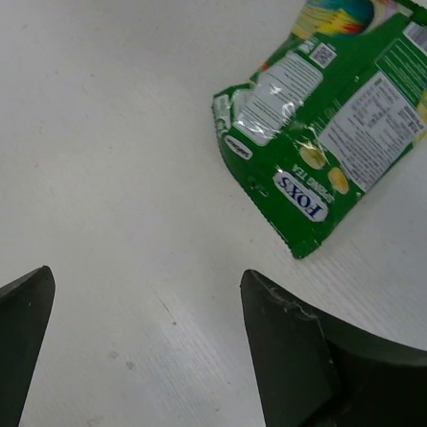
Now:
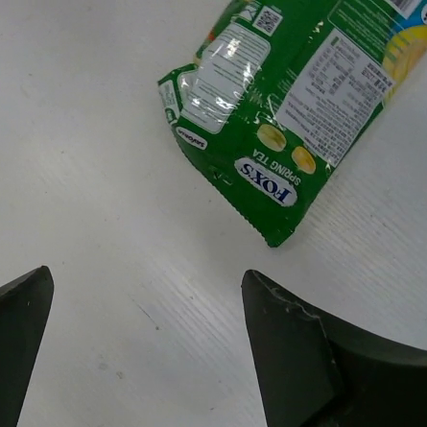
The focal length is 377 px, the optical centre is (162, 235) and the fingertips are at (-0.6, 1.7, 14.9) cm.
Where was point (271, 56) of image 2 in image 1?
[322, 85]
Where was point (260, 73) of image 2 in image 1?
[310, 99]
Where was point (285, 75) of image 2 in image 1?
[331, 104]
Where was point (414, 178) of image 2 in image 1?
out of view
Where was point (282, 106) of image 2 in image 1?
[325, 130]
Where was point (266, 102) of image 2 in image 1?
[311, 123]
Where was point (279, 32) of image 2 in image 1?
[332, 66]
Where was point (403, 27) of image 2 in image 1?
out of view
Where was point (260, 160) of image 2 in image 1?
[299, 175]
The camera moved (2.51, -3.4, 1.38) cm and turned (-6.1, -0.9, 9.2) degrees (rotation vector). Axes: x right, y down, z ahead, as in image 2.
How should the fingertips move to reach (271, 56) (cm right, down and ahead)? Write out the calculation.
Same point in image 1: (322, 85)
Lens distortion: small
With the camera's turn undone = (322, 85) rotated by (6.1, 0.9, -9.2) degrees = (307, 9)
Parallax in y = 9 - 56 = -47 px
Pixels from centre = 9 - 235 = -226 px
Depth = (focal length × move down - pixels from centre × move ahead) / parallax = (377 × (-3.4) - (-226) × 1.38) / (-47) = (-1281.8 - (-311.88)) / (-47) = -969.92 / (-47) = 20.6 cm
Right of the camera = (x - centre x) × depth / focal length = (271 - 162) × 20.6 / 377 = 6.0 cm
Down from the camera = (y - centre y) × depth / focal length = (56 - 235) × 20.6 / 377 = -9.8 cm
From the fingertips = (right, down, depth) - fingertips = (6.0, -9.8, 20.6) - (-0.6, 1.7, 14.9) = (6.6, -11.5, 5.7) cm
Is that point where the fingertips would close? no
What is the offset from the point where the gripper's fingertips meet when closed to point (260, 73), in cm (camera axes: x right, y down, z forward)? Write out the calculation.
Same point in image 1: (310, 99)
Lens distortion: small
With the camera's turn undone = (310, 99) rotated by (6.1, 0.9, -9.2) degrees = (296, 27)
Parallax in y = 27 - 73 = -46 px
Pixels from centre = 27 - 235 = -208 px
Depth = (focal length × move down - pixels from centre × move ahead) / parallax = (377 × (-3.4) - (-208) × 1.38) / (-46) = (-1281.8 - (-287.04)) / (-46) = -994.76 / (-46) = 21.6 cm
Right of the camera = (x - centre x) × depth / focal length = (260 - 162) × 21.6 / 377 = 5.6 cm
Down from the camera = (y - centre y) × depth / focal length = (73 - 235) × 21.6 / 377 = -9.3 cm
From the fingertips = (right, down, depth) - fingertips = (5.6, -9.3, 21.6) - (-0.6, 1.7, 14.9) = (6.2, -11.0, 6.7) cm
Is that point where the fingertips would close? no
